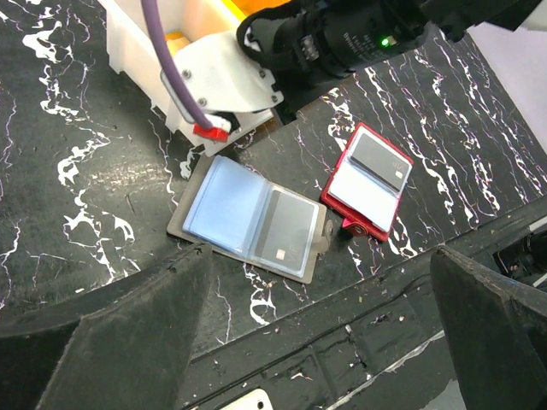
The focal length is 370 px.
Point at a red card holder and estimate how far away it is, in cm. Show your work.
Position in the image: (367, 181)
Edges: (335, 166), (400, 197)
Apparent size = √((400 - 335)² + (197 - 166)²) = 72 px
Real size ≈ 10.3 cm
Distance from the camera = focal length × real size / apparent size = 370 × 10.3 / 72 = 52.9 cm
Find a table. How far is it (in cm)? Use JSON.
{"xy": [48, 171], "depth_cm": 33.5}
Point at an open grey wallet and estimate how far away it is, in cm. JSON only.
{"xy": [247, 218], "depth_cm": 39.1}
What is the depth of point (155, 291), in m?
0.101
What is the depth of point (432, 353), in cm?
44.6
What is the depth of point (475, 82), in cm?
78.4
